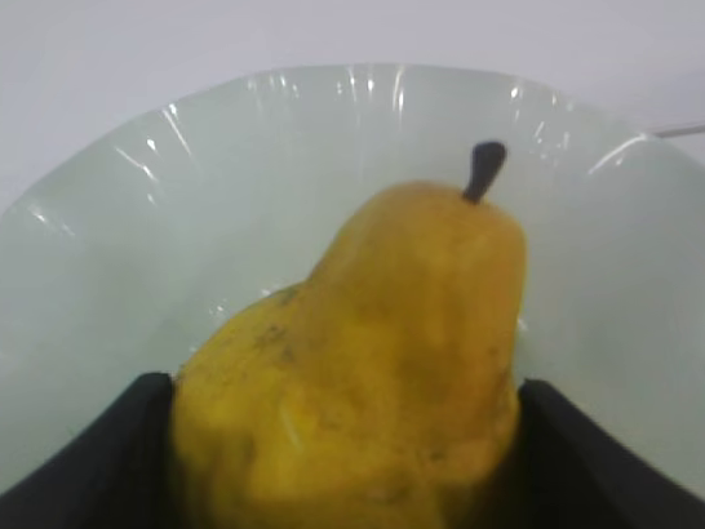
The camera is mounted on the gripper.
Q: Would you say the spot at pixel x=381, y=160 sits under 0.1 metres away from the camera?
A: No
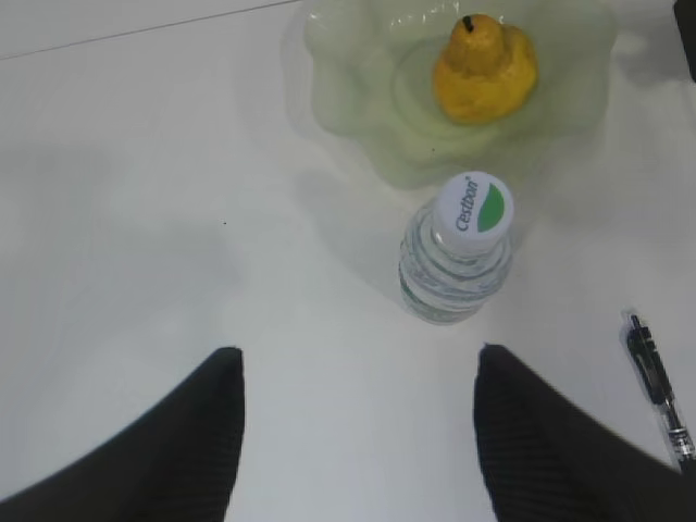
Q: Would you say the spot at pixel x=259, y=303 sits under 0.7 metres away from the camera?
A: Yes
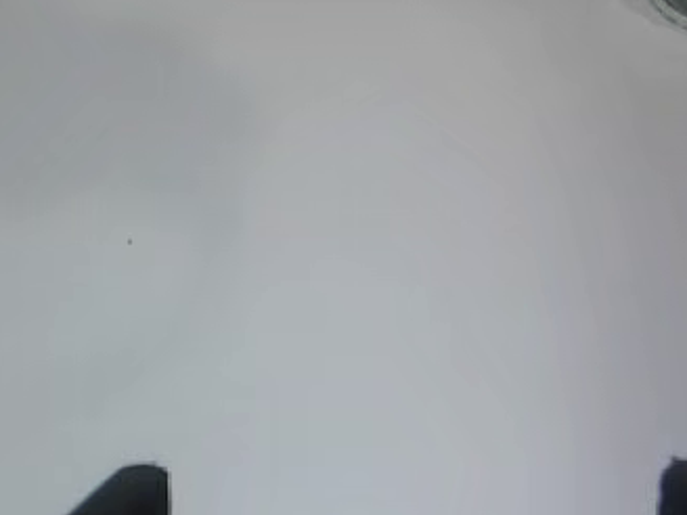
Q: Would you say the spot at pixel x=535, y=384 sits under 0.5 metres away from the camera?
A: Yes
